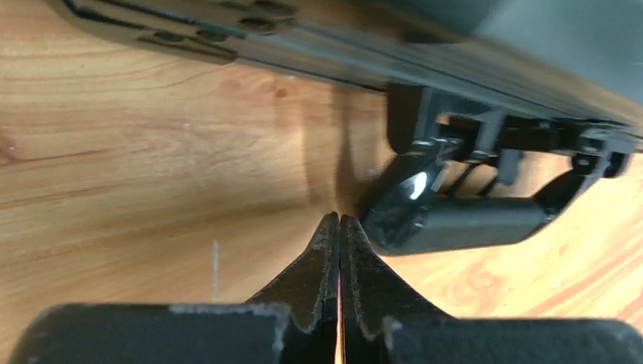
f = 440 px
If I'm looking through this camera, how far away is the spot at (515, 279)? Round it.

0.25 metres

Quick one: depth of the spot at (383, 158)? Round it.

0.18 metres

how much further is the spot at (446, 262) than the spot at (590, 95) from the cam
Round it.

0.12 metres

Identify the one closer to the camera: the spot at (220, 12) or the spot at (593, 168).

the spot at (220, 12)

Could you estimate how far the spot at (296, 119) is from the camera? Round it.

0.15 metres

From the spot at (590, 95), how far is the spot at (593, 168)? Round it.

0.12 metres

